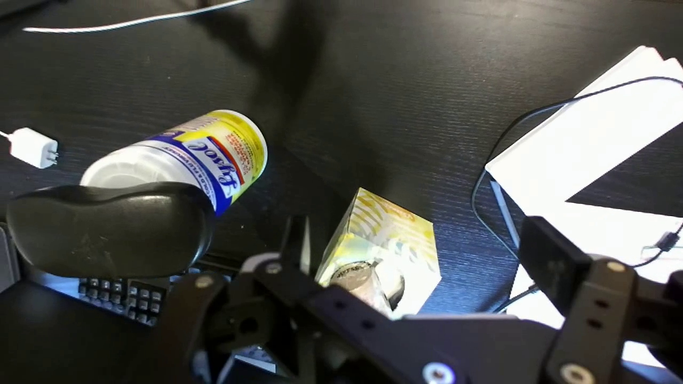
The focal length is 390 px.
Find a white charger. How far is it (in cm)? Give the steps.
Pixel: (34, 148)
Edge pixels: (21, 160), (35, 131)
Span in pixels = sqrt((35 - 21)^2 + (160 - 131)^2) = 32 px
Actual span: about 4.8 cm
Distance = focal length * actual span / span in pixels = 390 * 4.8 / 32 = 58.5 cm
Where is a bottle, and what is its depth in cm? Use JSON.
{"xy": [220, 154], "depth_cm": 38.7}
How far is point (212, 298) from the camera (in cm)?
10.1
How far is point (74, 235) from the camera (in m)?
0.297
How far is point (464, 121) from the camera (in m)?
0.477
